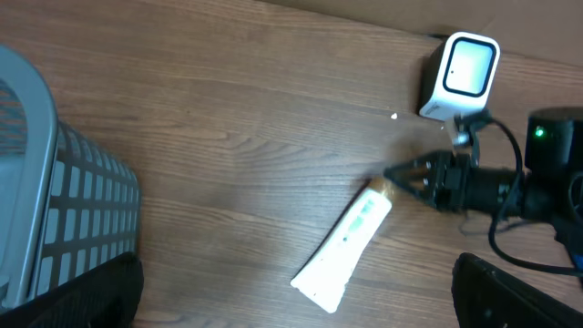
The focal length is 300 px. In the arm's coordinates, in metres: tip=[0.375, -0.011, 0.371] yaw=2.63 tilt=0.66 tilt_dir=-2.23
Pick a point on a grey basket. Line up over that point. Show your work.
Grey basket: at (71, 195)
Where the gripper would land: (264, 231)
Offset right in the image ≈ -0.166 m
Offset up in the image ≈ 0.034 m
Image right, in the arm's axes = (cos(yaw), sin(yaw)) = (cos(2.63), sin(2.63)) = (-0.872, 0.490)
Image up, in the arm's axes = (-sin(yaw), cos(yaw)) = (-0.490, -0.872)
Move = offset right × image right + offset up × image up = -0.166 × (-0.872, 0.490) + 0.034 × (-0.490, -0.872) = (0.128, -0.111) m
Target = tip + move = (0.375, -0.011) + (0.128, -0.111) = (0.503, -0.122) m
Length of the move = √(0.128² + (-0.111)²) = 0.169 m
Lined up before moving (within 0.02 m)? 0.169 ≥ 0.02, so no
